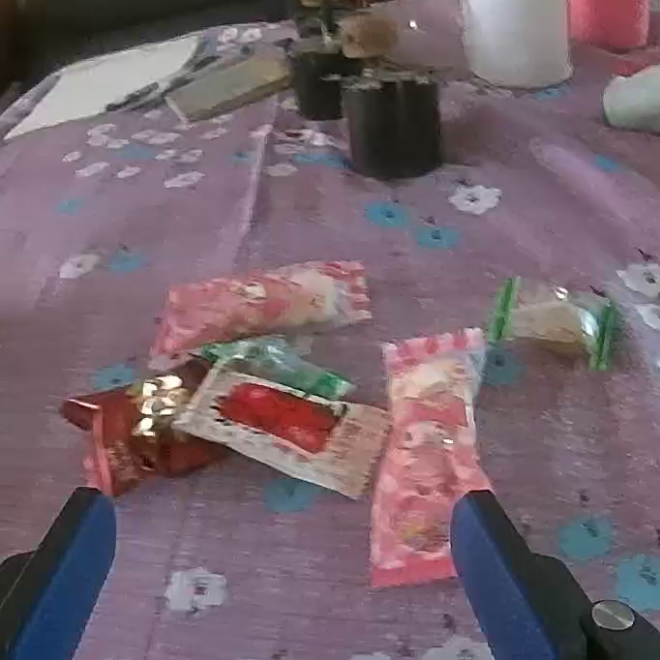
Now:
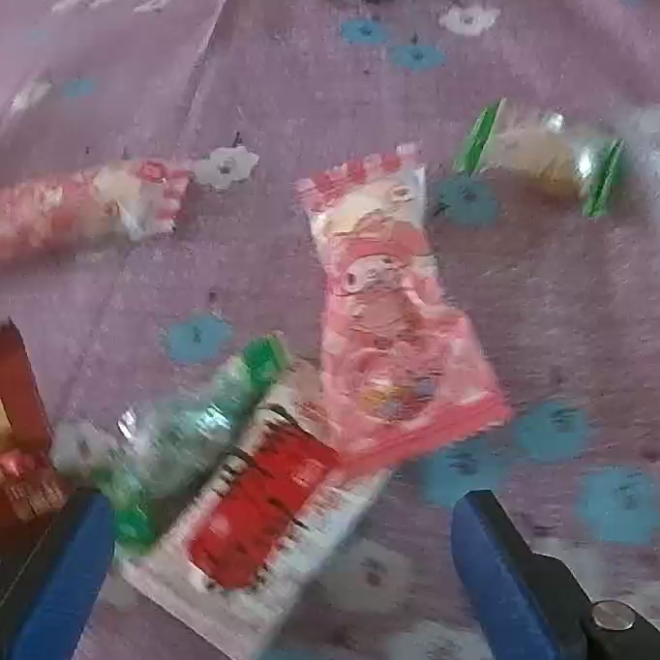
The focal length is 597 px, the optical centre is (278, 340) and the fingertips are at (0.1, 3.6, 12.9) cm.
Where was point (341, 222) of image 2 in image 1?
[410, 388]
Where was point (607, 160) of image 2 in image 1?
[604, 322]
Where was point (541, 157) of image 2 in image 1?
[553, 326]
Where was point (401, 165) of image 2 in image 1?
[466, 345]
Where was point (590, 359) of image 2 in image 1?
[606, 479]
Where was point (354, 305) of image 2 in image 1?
[407, 457]
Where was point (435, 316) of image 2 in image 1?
[466, 477]
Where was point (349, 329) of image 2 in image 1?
[401, 475]
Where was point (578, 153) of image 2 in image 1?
[581, 319]
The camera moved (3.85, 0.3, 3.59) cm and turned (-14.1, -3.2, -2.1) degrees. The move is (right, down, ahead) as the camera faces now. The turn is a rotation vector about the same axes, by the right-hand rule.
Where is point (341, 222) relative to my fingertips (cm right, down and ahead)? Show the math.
In image 1: (410, 388)
Lens distortion: small
With the camera's turn undone = (410, 388) rotated by (14.1, 3.2, 2.1) degrees = (448, 245)
Parallax in x = 448 - 341 = 107 px
Pixels from centre = 448 - 278 = 170 px
Depth = (focal length * move right - pixels from centre * move ahead) / parallax = (597 * 3.85 - 170 * 3.59) / 107 = (2298.45 - 610.3) / 107 = 1688.15 / 107 = 15.8 cm
Right of the camera = (x - centre x) * depth / focal length = (341 - 278) * 15.8 / 597 = 1.7 cm
Down from the camera = (y - centre y) * depth / focal length = (222 - 340) * 15.8 / 597 = -3.1 cm
From the fingertips = (right, down, depth) - fingertips = (1.7, -3.1, 15.8) - (0.1, 3.6, 12.9) = (1.6, -6.7, 2.9) cm
Between the fingers? no
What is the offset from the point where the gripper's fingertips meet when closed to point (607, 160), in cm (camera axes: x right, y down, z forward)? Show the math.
In image 1: (604, 322)
Lens distortion: significant, but it mostly cancels in the depth
With the camera's turn undone = (604, 322) rotated by (14.1, 3.2, 2.1) degrees = (665, 181)
Parallax in x = 665 - 607 = 58 px
Pixels from centre = 665 - 278 = 387 px
Depth = (focal length * move right - pixels from centre * move ahead) / parallax = (597 * 3.85 - 387 * 3.59) / 58 = (2298.45 - 1389.33) / 58 = 909.12 / 58 = 15.7 cm
Right of the camera ≈ 10.1 cm
Down from the camera ≈ -5.5 cm
From the fingertips = (right, down, depth) - fingertips = (10.1, -5.5, 15.7) - (0.1, 3.6, 12.9) = (10.0, -9.1, 2.8) cm
Between the fingers? no
